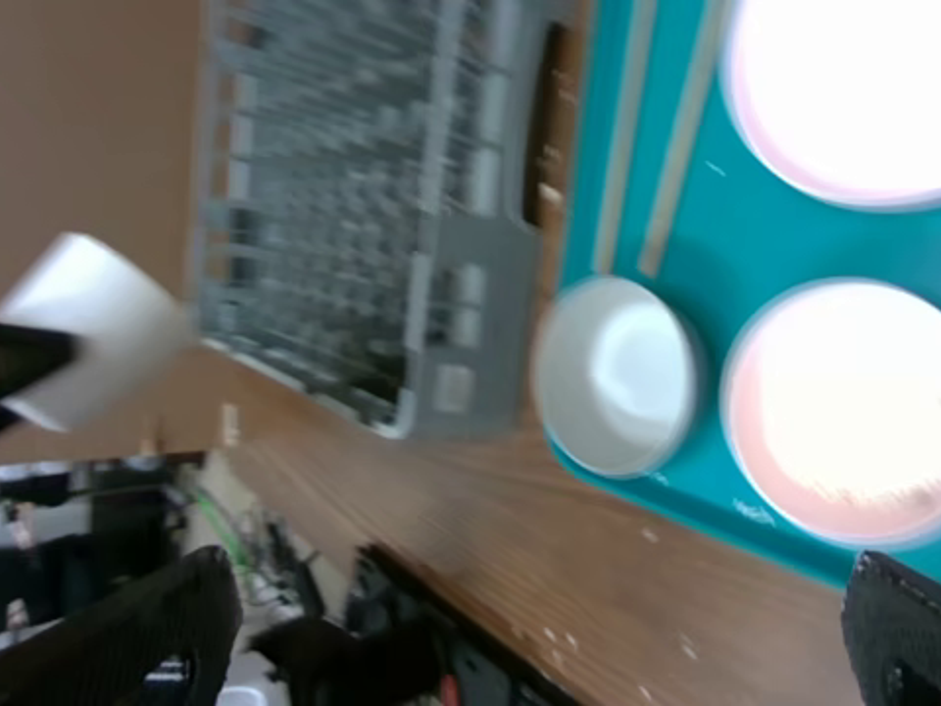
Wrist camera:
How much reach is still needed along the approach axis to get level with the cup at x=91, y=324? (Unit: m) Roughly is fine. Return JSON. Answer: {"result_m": 0.22}
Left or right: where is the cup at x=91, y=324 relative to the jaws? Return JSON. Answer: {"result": "left"}
